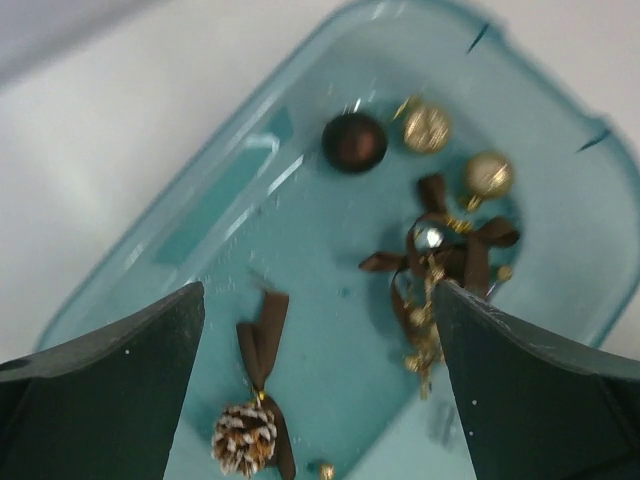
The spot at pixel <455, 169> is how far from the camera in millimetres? 316
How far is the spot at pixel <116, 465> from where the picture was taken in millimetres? 86
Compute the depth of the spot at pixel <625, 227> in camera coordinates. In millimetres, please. 249
